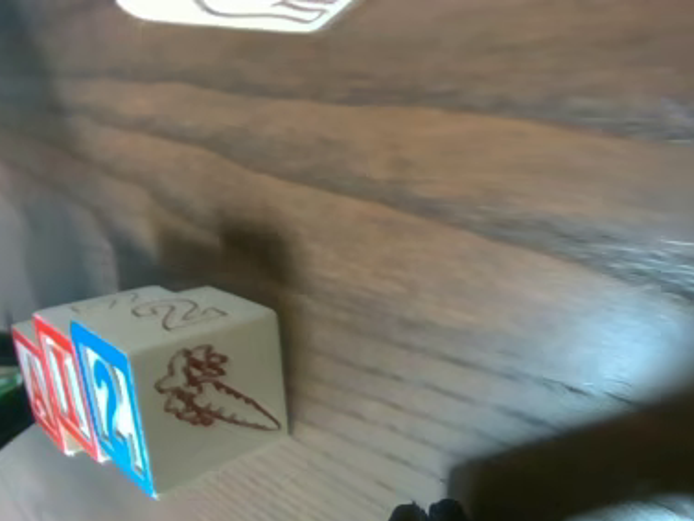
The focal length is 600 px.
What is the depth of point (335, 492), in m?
0.120
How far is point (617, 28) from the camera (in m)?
0.058
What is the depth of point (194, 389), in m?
0.108
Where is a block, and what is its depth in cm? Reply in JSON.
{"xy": [177, 356], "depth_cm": 10.5}
